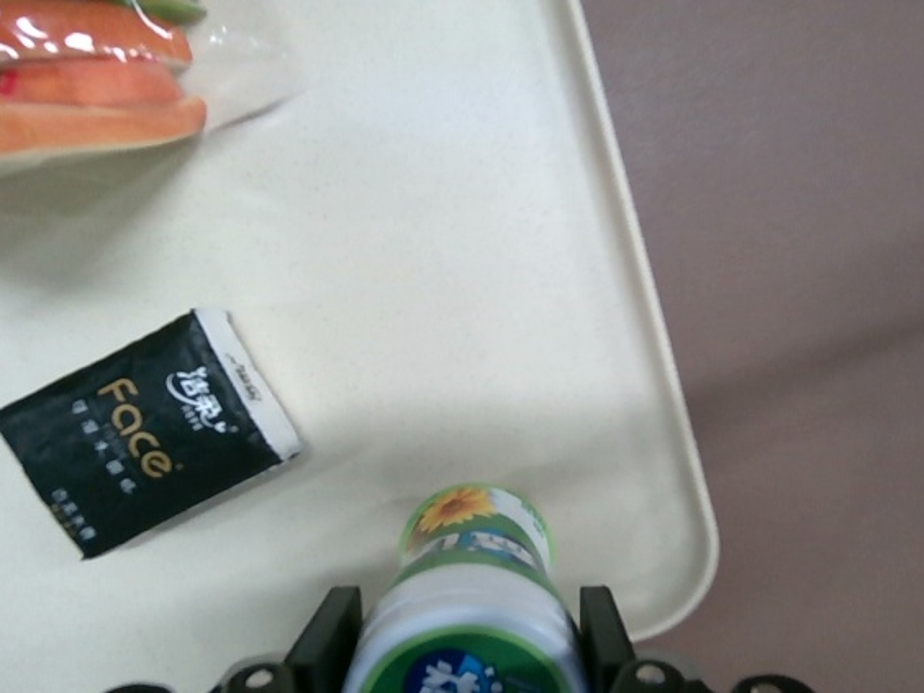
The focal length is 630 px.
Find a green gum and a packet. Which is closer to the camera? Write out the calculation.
Green gum: pixel (464, 657), depth ≈ 12.8 cm
Packet: pixel (144, 431), depth ≈ 18.9 cm
Comparison: 12.8 < 18.9
Closer: green gum
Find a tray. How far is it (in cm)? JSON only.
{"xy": [475, 246], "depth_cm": 21.1}
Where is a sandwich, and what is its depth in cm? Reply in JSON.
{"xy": [100, 82], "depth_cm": 16.2}
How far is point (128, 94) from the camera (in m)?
0.169
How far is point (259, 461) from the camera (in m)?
0.193
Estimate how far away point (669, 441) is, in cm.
22.3
